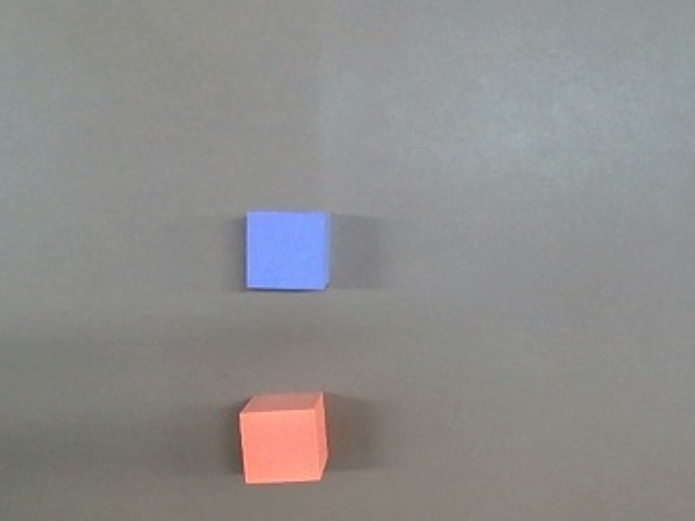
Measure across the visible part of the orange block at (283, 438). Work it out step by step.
True span ≈ 6.8 cm
Endpoints: (242, 440), (326, 436)
Span in the image = sqrt((326 - 242)^2 + (440 - 436)^2) = 84 px
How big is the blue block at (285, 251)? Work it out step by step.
True span ≈ 6.4 cm
Endpoints: (248, 251), (329, 251)
Span in the image = 329 - 248 = 81 px
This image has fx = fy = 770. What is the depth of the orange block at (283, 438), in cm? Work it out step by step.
Depth = focal length * true span / span in the image = 770 * 6.8 / 84 = 62.3 cm
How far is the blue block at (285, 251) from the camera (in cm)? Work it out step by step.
Depth = focal length * true span / span in the image = 770 * 6.4 / 81 = 60.8 cm
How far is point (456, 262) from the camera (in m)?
0.662
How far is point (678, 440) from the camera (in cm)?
68.5
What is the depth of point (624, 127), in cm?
64.4
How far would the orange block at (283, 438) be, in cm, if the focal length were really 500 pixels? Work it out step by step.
Depth = focal length * true span / span in the image = 500 * 6.8 / 84 = 40.5 cm
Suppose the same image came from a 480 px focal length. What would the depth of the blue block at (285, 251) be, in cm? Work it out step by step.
Depth = focal length * true span / span in the image = 480 * 6.4 / 81 = 37.9 cm
